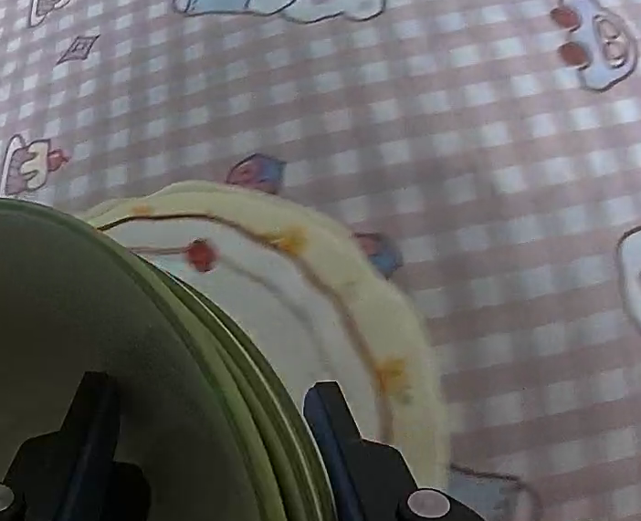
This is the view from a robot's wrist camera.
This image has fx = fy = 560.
<question>Does point (374,80) appear closer to the camera than point (588,297) in this picture? Write 1 for yes and 0 for no.</question>
<answer>0</answer>
<question>How much distance separates the camera from point (373,382) in millimeters? A rough figure will do. Leave out the unit.</question>
<answer>176</answer>
<question>Quick one: depth of point (101,405) in millimeters? A rough figure will do. Leave out the unit.</question>
<answer>96</answer>
